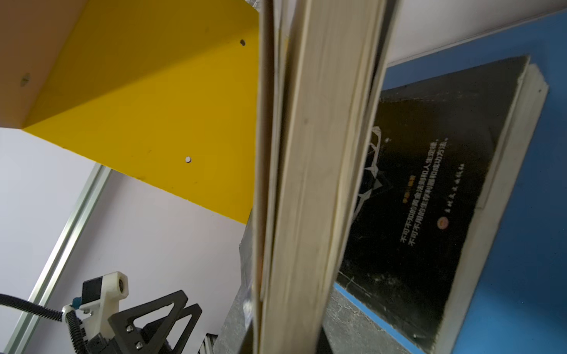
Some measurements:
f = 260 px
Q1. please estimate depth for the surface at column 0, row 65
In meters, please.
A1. About 0.158 meters.

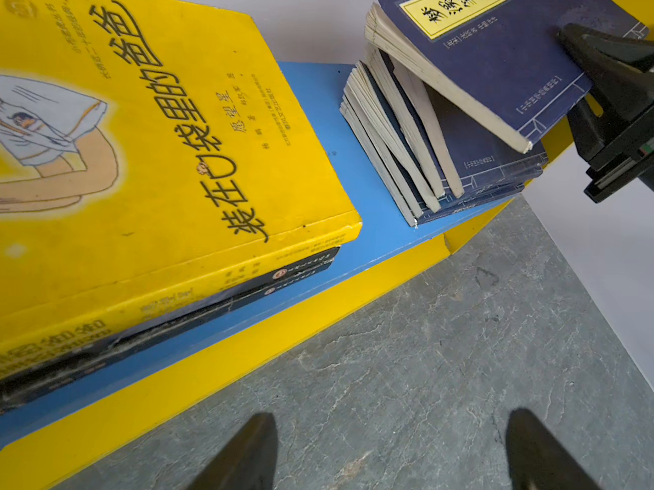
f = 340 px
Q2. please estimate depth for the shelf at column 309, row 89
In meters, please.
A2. About 0.319 meters.

